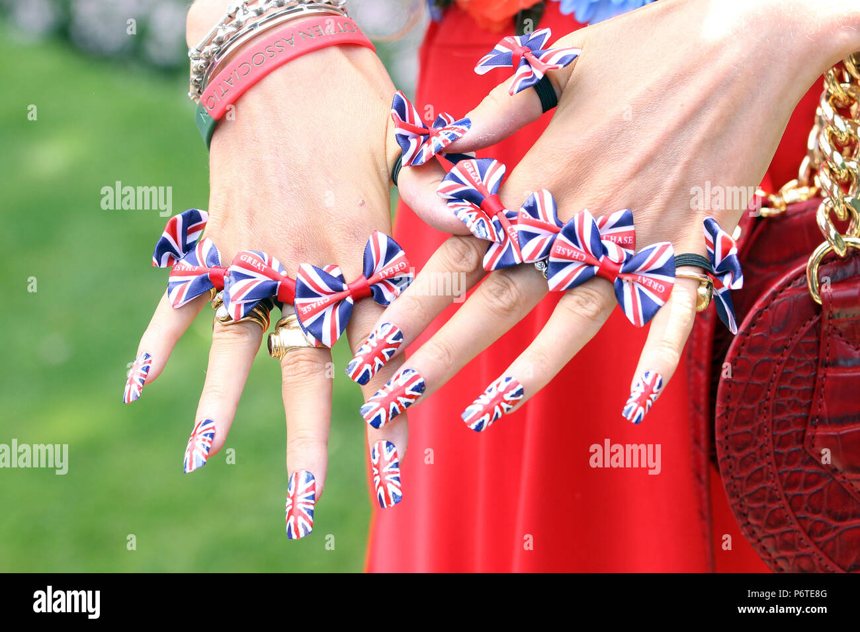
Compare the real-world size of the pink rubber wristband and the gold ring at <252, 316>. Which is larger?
pink rubber wristband

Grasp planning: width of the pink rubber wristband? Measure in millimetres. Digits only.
12

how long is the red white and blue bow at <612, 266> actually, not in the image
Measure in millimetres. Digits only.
43

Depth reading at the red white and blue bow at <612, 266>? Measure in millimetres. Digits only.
418

